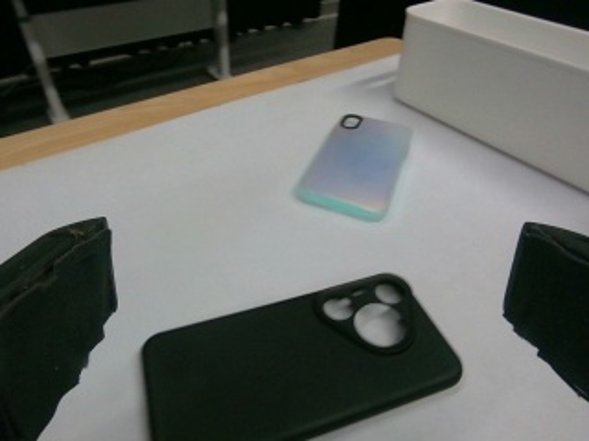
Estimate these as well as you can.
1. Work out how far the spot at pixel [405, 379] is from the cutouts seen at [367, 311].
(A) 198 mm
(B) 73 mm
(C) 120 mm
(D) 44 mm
(D)
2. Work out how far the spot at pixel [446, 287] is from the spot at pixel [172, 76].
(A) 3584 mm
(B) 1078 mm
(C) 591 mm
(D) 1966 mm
(D)
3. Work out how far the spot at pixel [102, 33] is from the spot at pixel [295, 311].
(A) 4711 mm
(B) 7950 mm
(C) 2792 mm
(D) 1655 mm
(D)
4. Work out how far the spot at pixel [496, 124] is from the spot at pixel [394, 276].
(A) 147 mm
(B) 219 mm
(B)
